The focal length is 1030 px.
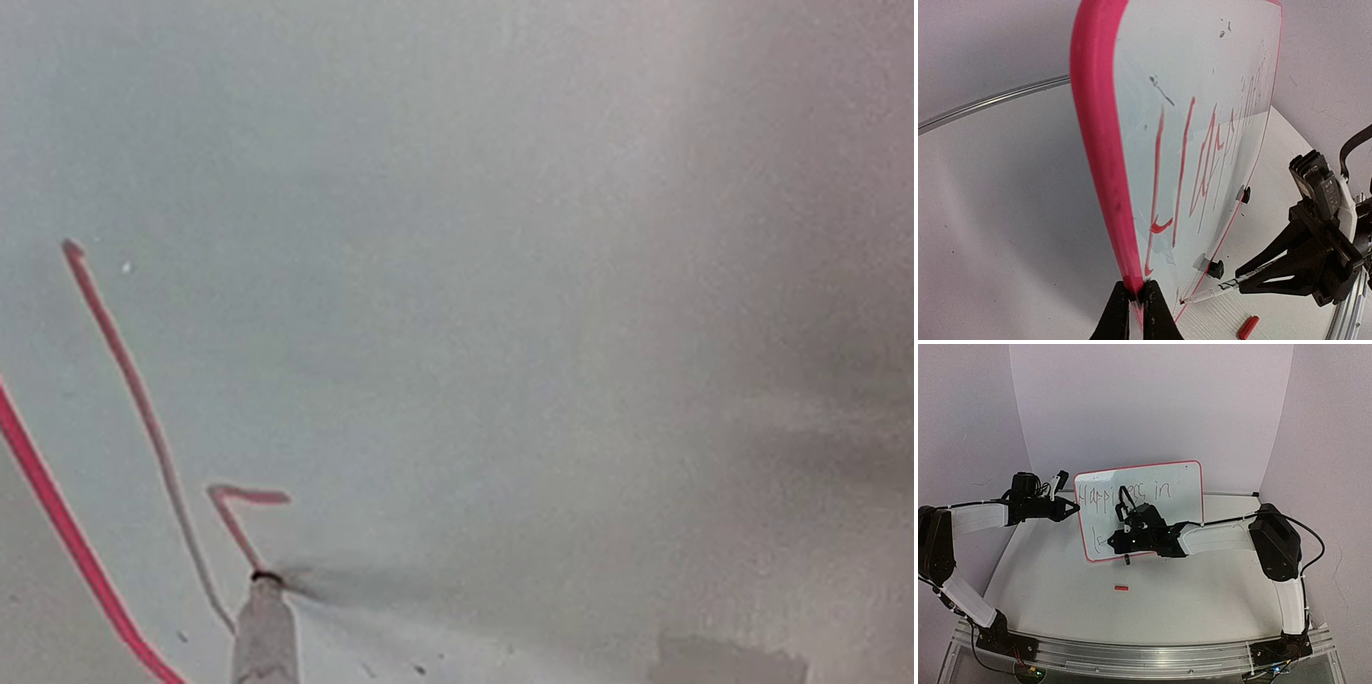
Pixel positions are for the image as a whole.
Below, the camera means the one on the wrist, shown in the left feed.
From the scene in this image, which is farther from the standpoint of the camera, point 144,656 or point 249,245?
point 144,656

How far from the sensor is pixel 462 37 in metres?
0.073

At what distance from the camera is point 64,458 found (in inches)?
6.07

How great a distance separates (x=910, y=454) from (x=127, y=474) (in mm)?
111

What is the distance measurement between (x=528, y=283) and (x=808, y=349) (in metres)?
0.024

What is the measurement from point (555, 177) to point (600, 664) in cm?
6.5

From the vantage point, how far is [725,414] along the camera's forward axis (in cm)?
8.4

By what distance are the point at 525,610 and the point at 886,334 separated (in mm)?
60

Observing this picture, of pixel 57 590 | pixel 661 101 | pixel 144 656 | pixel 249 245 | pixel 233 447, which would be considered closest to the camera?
pixel 661 101

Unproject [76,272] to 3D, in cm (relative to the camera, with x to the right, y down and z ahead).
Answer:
(-4.6, -0.9, 11.8)

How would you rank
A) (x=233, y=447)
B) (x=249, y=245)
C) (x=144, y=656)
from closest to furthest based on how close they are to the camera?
(x=249, y=245), (x=233, y=447), (x=144, y=656)

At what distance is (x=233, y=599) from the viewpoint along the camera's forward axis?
156 millimetres

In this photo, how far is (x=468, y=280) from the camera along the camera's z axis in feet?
0.290

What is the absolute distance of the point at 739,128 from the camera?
0.067 m

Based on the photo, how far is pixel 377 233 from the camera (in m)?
0.090

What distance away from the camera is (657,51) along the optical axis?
0.067 m

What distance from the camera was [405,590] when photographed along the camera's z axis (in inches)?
5.01

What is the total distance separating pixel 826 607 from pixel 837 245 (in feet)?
0.132

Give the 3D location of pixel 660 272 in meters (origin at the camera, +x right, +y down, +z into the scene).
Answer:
(0.016, -0.005, 0.078)

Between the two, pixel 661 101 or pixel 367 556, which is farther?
pixel 367 556

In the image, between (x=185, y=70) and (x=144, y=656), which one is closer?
(x=185, y=70)

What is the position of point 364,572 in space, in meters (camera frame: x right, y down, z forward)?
(-0.011, 0.030, 0.129)
